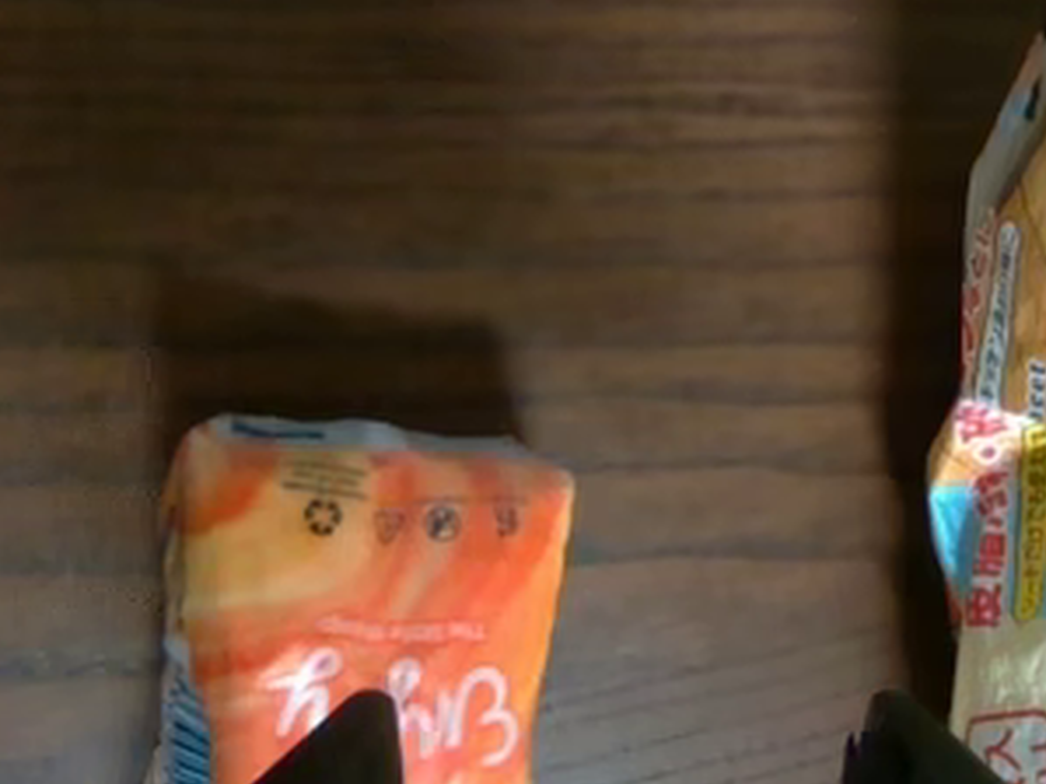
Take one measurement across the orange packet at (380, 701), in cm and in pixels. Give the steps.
Actual size ≈ 4.7 cm
Opposite edges: (164, 679), (533, 718)
Apparent size = √((533 − 164)² + (718 − 679)²) = 371 px
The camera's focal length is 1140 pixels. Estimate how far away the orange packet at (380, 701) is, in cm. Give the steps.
Depth = focal length × actual size / apparent size = 1140 × 4.7 / 371 = 14.4 cm
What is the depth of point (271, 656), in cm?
13.6
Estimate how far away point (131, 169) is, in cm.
16.3
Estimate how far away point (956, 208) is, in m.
0.204
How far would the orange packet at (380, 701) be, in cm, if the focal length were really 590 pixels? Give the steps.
Depth = focal length × actual size / apparent size = 590 × 4.7 / 371 = 7.5 cm
